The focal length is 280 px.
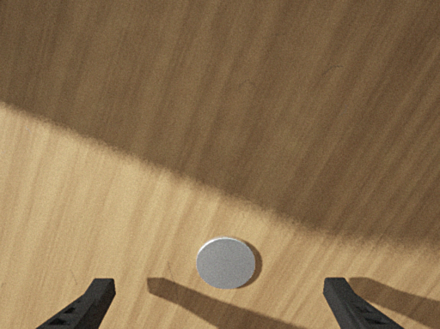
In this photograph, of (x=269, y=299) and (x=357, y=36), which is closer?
(x=357, y=36)

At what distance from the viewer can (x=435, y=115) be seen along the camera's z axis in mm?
86

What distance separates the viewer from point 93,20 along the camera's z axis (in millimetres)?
82

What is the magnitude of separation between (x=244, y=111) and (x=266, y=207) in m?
0.034

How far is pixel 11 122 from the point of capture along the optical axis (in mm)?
91

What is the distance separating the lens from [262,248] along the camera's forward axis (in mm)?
100

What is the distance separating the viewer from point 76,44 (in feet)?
0.274

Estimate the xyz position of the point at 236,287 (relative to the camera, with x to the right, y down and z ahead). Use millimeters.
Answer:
(6, 46, 103)

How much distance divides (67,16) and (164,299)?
0.103m

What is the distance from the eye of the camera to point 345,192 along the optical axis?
9.4 centimetres

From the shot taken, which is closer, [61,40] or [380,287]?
[61,40]

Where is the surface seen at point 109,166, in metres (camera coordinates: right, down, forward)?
(-0.038, 0.001, 0.094)

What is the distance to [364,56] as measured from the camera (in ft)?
0.270

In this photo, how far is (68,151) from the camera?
9.3 centimetres

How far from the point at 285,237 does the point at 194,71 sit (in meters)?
0.065

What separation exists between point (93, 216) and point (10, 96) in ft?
0.155

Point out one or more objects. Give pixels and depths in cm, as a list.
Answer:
- coin [225, 262]: 10.0 cm
